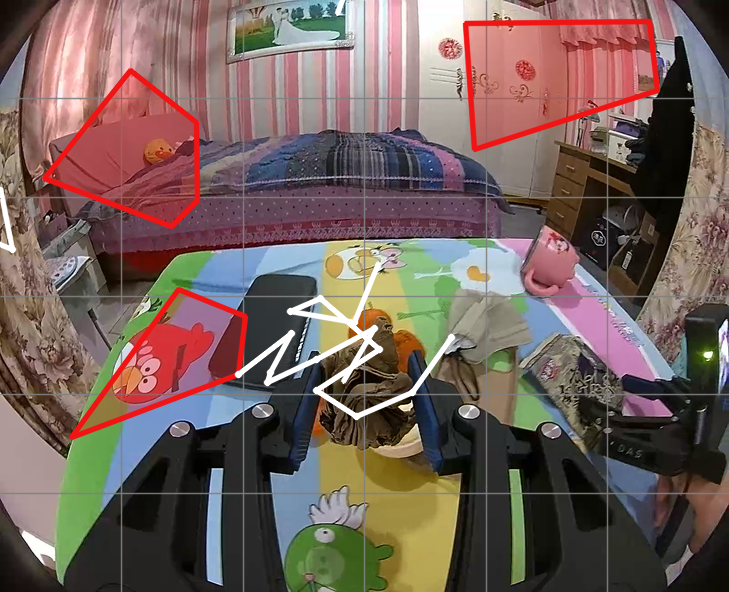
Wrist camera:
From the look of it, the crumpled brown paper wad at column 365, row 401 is 0.101 meters from the camera.
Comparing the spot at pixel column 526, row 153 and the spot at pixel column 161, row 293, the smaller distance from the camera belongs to the spot at pixel column 161, row 293.
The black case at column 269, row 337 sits 0.251 meters from the camera.
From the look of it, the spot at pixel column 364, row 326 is 0.257 meters from the camera.
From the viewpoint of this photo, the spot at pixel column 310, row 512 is 0.137 meters away.
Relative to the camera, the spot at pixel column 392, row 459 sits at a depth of 0.172 meters.
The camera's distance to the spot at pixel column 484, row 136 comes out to 2.058 meters.
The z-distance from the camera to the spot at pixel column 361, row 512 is 0.138 meters.
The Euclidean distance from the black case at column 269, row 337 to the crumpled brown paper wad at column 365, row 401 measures 0.174 meters.
